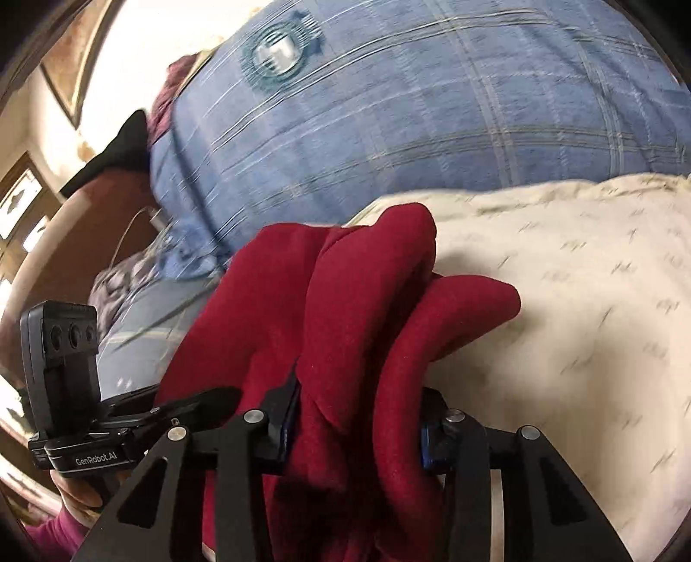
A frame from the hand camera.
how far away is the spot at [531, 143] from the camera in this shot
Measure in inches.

8.7

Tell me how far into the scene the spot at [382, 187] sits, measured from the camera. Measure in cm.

34.4

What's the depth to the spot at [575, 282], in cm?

15.2

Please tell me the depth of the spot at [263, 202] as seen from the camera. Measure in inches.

17.3

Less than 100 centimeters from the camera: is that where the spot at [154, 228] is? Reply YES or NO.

YES

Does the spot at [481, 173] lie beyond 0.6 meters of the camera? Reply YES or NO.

NO

